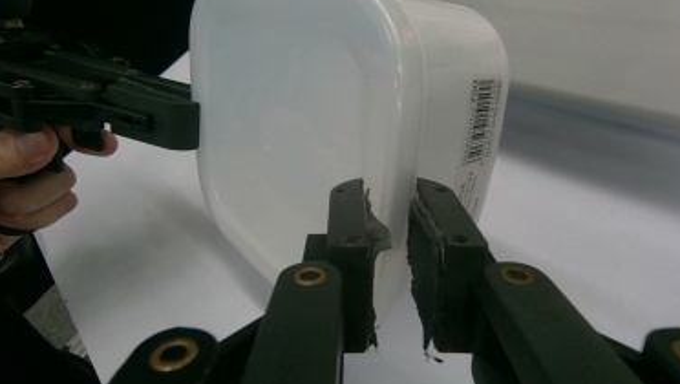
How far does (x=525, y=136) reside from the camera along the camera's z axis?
0.768ft

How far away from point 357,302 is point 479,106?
0.314 feet

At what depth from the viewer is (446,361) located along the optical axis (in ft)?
0.605

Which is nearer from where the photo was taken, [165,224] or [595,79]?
[595,79]

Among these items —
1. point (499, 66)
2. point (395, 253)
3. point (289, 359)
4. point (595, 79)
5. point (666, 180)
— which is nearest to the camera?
point (289, 359)

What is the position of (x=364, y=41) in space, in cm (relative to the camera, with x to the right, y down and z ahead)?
(0.7, -4.0, 10.4)

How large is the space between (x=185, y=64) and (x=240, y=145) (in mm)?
331

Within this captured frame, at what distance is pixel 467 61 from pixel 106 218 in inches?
13.30

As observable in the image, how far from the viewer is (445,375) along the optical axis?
18.1 centimetres

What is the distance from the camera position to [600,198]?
196mm

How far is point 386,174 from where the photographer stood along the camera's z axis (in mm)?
102

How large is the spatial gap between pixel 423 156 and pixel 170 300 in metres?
0.221

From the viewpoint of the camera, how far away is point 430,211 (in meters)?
0.090

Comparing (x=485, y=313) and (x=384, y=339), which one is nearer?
(x=485, y=313)

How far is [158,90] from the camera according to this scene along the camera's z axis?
8.22 inches

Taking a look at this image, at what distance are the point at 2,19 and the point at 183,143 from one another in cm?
11.8

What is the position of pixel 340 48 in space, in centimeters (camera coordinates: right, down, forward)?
(0.0, -4.2, 11.7)

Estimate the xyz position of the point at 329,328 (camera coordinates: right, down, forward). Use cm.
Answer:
(-0.1, 1.9, 5.7)

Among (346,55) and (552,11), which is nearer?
(346,55)

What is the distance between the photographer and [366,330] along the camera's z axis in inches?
3.02

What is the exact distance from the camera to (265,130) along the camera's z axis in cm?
17.5

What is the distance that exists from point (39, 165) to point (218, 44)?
0.370ft

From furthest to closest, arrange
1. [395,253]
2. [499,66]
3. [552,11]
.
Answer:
[552,11] → [499,66] → [395,253]
